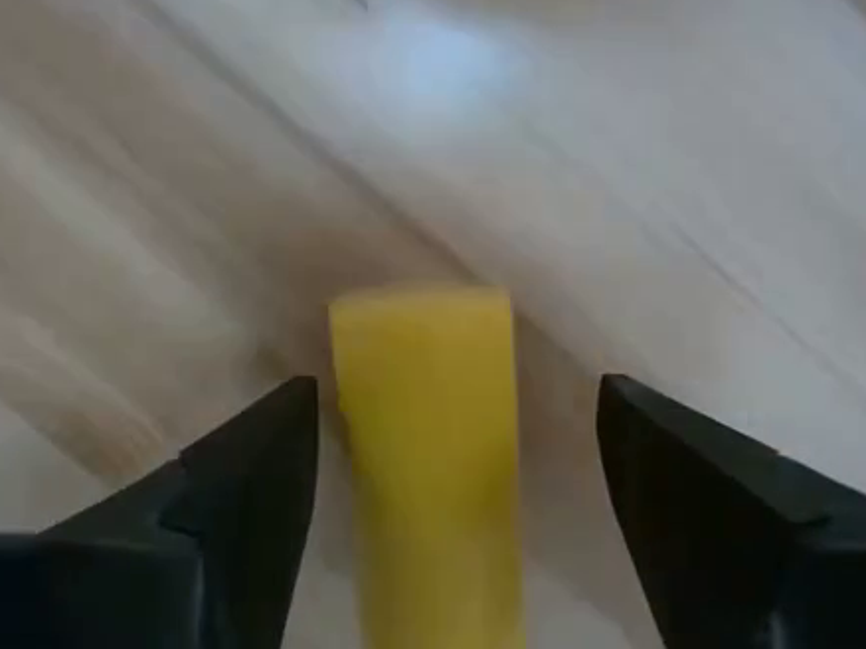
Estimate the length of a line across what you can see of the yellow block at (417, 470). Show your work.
Real size: about 2.6 cm
Edge pixels: (357, 474), (517, 465)
Size in pixels = sqrt((517 - 357)^2 + (474 - 465)^2) = 160 px
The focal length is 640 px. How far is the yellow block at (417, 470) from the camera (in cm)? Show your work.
Depth = focal length * real size / size in pixels = 640 * 2.6 / 160 = 10.4 cm
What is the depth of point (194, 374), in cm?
12.3
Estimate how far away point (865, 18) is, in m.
0.11
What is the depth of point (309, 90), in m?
0.11
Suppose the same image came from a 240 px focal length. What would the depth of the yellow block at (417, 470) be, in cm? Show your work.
Depth = focal length * real size / size in pixels = 240 * 2.6 / 160 = 3.9 cm
